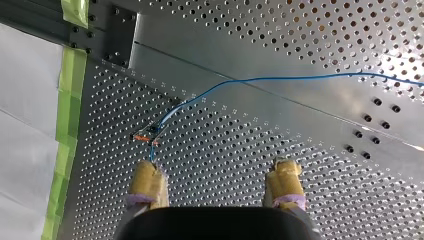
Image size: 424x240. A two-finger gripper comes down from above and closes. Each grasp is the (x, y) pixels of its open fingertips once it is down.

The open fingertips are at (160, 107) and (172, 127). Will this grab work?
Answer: Yes

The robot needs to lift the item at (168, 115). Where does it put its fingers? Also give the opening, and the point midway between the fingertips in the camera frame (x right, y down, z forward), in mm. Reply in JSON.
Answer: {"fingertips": [[160, 110], [172, 124]], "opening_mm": 31, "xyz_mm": [-81, -19, 522]}

